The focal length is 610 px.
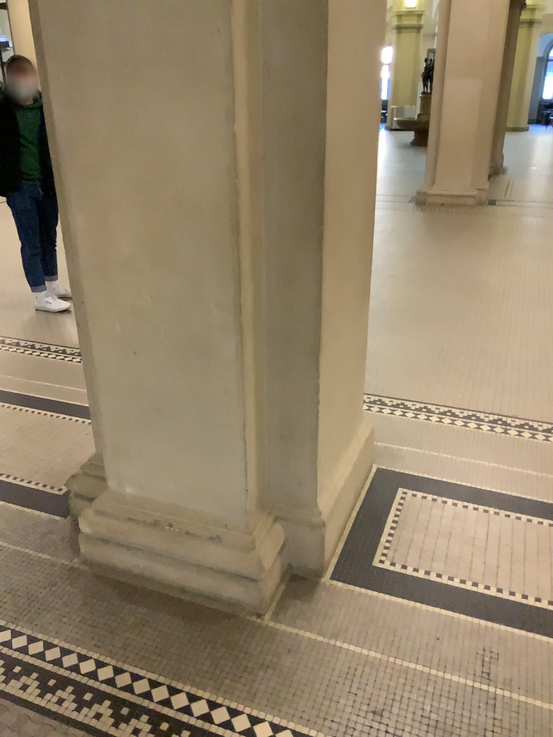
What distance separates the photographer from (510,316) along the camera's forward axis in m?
4.52

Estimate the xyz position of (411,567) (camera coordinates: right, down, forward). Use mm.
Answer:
(476, 721, 2125)

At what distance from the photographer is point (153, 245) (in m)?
1.69

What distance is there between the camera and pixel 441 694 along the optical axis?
5.53 feet

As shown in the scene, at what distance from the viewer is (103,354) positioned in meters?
1.91

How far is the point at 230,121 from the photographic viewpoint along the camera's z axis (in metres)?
1.51

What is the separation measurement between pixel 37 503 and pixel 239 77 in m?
1.86

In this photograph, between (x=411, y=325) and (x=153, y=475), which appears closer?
(x=153, y=475)

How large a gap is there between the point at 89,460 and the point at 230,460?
1076 millimetres

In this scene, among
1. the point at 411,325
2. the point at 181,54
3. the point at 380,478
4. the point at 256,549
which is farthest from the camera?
the point at 411,325

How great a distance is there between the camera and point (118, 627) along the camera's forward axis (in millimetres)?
1893

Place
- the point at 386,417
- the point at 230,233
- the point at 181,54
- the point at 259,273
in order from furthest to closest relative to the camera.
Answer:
1. the point at 386,417
2. the point at 259,273
3. the point at 230,233
4. the point at 181,54

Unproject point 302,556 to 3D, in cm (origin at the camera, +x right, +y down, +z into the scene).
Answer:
(9, 67, 209)

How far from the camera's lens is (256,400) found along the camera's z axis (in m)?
1.85

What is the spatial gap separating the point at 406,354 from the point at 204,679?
260 cm

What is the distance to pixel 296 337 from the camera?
186 centimetres

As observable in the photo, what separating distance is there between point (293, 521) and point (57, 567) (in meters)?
0.86

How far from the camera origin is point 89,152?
1667 mm

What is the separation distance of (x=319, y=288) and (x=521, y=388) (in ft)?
6.94

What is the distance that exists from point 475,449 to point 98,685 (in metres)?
1.90

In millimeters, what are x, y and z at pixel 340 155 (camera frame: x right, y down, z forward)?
(175, -556, 1653)

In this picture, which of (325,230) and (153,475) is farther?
(153,475)

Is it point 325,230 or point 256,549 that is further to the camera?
point 256,549
